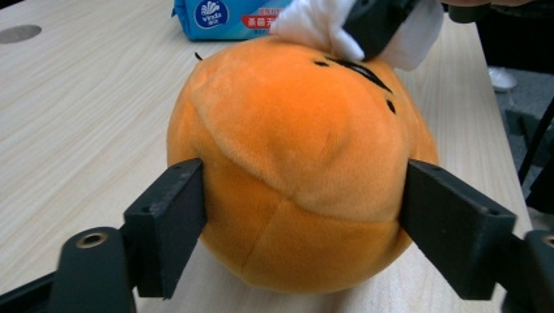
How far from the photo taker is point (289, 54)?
99 mm

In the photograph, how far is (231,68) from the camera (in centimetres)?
8.8

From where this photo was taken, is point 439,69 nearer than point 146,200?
No

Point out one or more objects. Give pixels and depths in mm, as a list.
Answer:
- white wipe (314, 22): 99 mm

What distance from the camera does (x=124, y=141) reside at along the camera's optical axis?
215 mm

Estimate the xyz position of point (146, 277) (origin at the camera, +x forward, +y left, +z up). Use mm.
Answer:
(66, 30, -28)

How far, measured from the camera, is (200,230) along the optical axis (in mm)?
87

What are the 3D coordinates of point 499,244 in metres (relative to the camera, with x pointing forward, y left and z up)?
(0.065, -0.051, -0.020)

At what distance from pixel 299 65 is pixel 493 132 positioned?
21.9 cm

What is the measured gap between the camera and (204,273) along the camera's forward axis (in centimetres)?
15.1

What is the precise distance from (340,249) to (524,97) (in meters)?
1.65

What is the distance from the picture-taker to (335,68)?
95 millimetres

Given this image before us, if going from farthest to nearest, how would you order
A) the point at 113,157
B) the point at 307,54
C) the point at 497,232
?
1. the point at 113,157
2. the point at 307,54
3. the point at 497,232

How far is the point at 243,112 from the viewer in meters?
0.08

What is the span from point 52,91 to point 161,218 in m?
0.27

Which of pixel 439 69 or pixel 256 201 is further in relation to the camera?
pixel 439 69

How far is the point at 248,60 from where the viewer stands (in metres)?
0.09

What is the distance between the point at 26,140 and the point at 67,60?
119 millimetres
